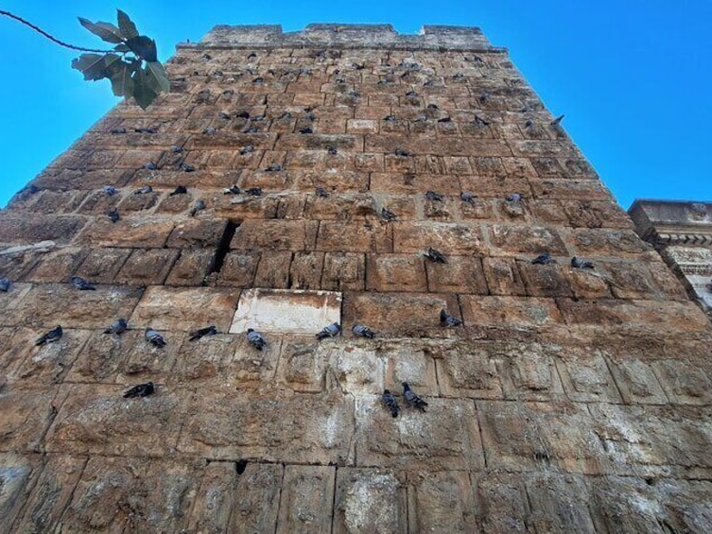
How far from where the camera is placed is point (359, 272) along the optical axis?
301cm

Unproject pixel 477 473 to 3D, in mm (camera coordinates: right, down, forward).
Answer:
(531, 898, 2041)

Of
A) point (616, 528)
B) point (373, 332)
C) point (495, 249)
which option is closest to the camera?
point (616, 528)

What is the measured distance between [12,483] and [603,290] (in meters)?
3.26

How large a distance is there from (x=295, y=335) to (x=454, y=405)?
0.93 meters

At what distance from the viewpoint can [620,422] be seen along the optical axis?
7.36ft

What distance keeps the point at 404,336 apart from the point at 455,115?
3.19 metres

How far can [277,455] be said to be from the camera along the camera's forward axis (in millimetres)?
2080

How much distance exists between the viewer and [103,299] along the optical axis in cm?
281

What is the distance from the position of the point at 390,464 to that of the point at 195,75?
18.5 feet

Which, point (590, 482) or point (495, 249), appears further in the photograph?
point (495, 249)

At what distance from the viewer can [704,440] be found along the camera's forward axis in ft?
7.22

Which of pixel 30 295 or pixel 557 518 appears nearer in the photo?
pixel 557 518

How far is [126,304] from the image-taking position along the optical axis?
279 cm

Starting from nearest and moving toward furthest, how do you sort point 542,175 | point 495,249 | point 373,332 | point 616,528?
point 616,528 < point 373,332 < point 495,249 < point 542,175

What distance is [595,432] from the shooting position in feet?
7.21

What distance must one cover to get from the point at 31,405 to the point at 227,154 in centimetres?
264

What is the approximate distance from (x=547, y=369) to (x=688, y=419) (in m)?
0.67

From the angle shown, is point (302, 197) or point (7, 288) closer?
point (7, 288)

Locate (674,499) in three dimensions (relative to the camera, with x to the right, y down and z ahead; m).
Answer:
(1.34, 0.98, 1.98)

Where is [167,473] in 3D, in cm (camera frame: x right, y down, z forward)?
(-81, 89, 201)

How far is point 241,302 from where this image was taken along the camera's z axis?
2.80 m

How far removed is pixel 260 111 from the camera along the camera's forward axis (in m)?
5.04
